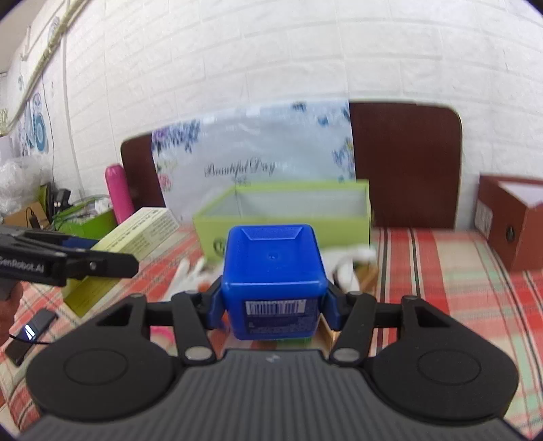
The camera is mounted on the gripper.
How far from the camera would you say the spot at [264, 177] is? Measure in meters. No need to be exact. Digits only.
0.50
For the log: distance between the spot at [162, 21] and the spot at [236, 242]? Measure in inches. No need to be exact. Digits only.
26
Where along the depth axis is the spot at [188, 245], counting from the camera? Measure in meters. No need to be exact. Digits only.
0.50
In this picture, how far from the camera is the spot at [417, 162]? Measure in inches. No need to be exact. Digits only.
15
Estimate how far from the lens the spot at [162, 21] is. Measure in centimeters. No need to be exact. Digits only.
44
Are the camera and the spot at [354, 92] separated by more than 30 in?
no
